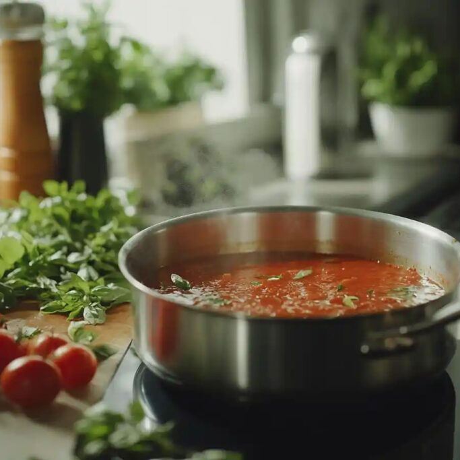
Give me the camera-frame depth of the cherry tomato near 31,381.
Around 705 mm
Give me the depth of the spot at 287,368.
Around 659 mm
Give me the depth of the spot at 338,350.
Around 656 mm
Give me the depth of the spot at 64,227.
Around 902 mm
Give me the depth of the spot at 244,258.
Around 824 mm
